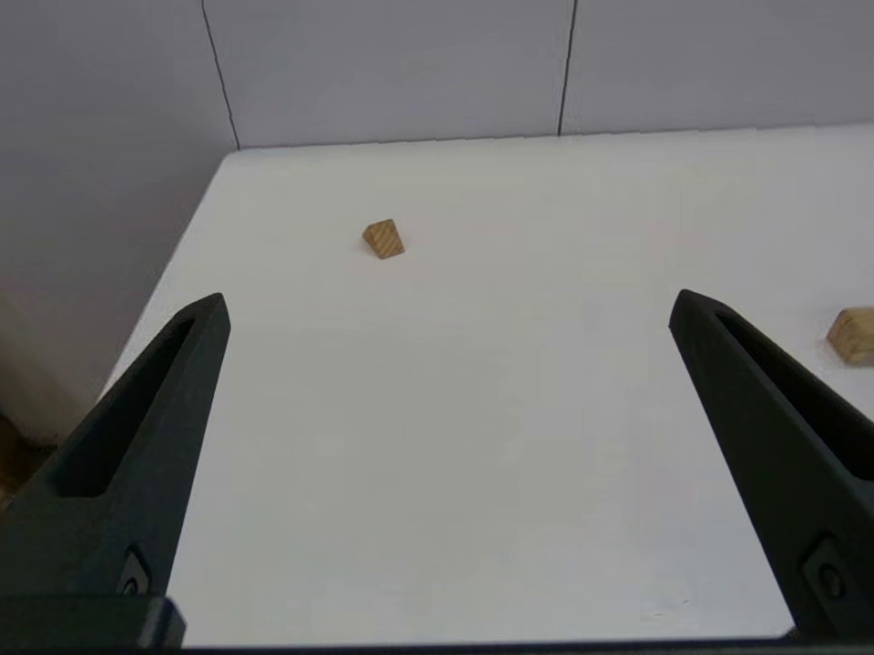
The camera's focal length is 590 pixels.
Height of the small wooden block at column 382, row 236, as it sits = 1.8cm
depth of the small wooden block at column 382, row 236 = 54.6cm
